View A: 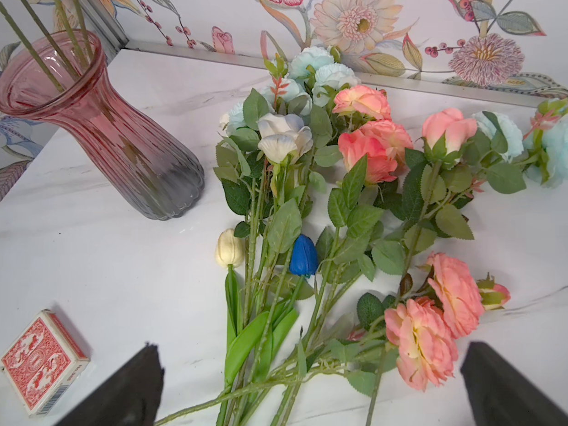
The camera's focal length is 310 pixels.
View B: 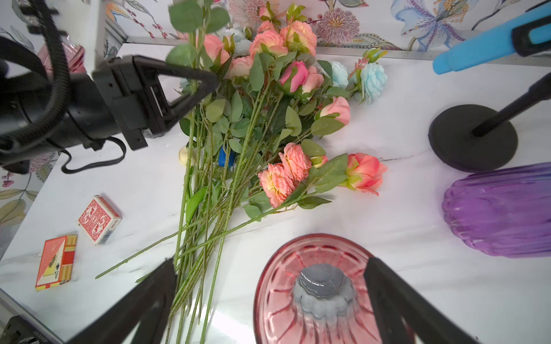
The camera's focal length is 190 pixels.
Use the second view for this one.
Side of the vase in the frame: right.
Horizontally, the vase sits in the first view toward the left.
